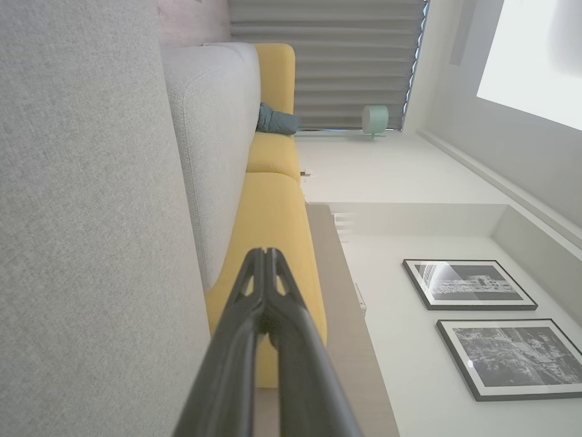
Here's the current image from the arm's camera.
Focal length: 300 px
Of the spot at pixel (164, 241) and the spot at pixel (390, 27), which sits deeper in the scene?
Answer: spot at pixel (390, 27)
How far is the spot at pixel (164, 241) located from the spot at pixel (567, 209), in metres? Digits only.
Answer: 2.63
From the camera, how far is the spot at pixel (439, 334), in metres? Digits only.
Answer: 1.52
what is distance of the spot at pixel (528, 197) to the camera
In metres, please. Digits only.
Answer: 2.29
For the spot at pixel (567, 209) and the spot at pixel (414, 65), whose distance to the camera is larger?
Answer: spot at pixel (414, 65)
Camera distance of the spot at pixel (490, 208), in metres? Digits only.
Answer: 2.26
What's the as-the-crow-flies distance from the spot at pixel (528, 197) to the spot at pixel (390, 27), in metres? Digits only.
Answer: 2.33
